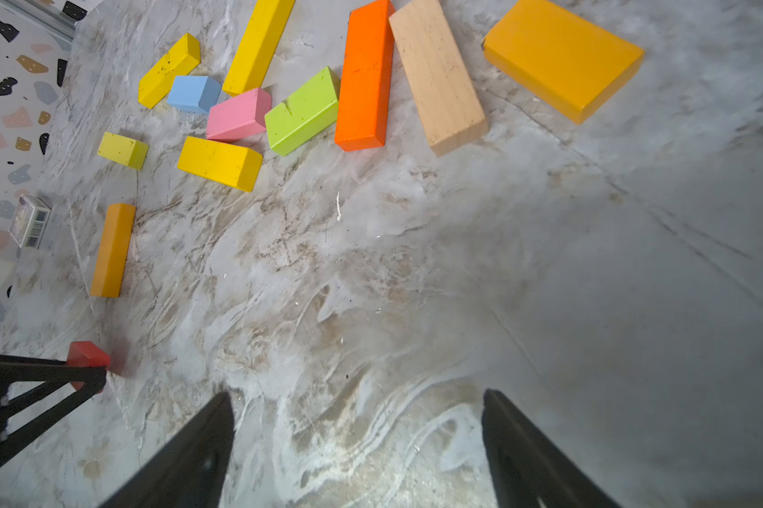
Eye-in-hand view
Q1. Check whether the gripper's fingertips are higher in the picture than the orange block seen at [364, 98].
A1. No.

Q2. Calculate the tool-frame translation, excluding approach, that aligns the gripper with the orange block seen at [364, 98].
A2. 1 mm right, 74 mm up.

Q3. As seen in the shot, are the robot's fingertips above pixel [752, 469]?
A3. Yes.

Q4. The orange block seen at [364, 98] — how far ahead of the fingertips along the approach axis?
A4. 137 mm.

